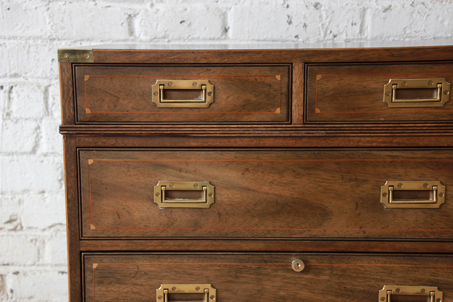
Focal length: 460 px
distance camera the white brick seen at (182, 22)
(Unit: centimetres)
around 103.2cm

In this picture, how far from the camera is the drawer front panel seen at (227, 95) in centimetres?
around 69.9cm

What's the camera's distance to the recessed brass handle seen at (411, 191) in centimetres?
around 71.6cm

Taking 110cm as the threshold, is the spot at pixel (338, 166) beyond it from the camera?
no

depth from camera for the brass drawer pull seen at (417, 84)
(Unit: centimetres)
around 68.5cm

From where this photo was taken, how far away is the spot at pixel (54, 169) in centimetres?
around 106.4cm

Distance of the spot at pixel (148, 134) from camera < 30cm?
no

